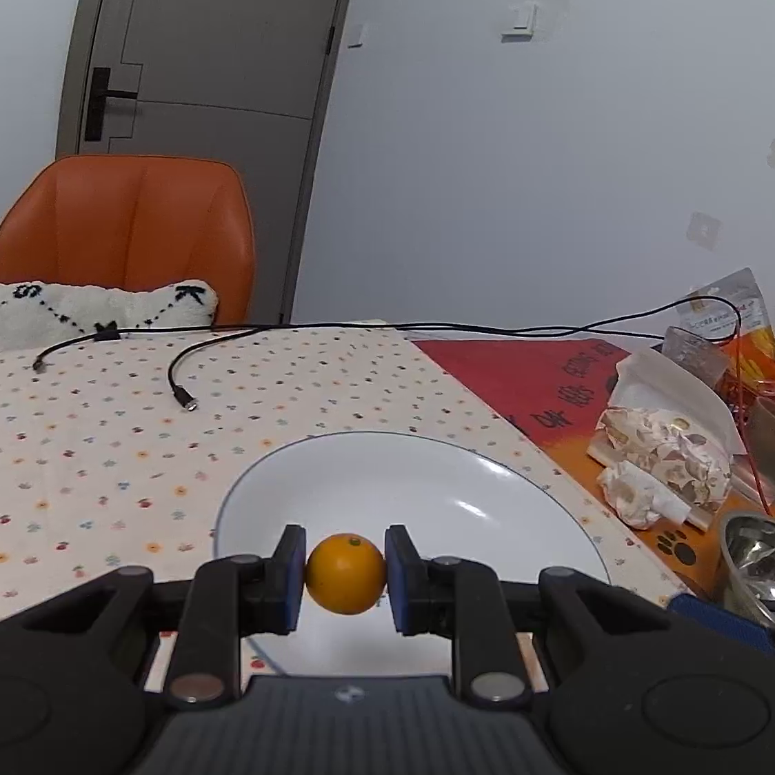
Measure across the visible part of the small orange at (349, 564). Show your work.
Actual size ≈ 2.3 cm
Edges: (331, 611), (361, 536)
Size in the image = √((361 − 331)² + (611 − 536)²) = 81 px
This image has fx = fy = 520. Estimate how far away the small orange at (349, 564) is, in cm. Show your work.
Depth = focal length × actual size ÷ size in the image = 520 × 2.3 ÷ 81 = 14.8 cm
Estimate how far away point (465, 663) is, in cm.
6.7
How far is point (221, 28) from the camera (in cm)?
123.1
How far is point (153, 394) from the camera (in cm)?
39.2
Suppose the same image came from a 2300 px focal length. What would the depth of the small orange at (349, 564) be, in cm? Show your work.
Depth = focal length × actual size ÷ size in the image = 2300 × 2.3 ÷ 81 = 65.3 cm
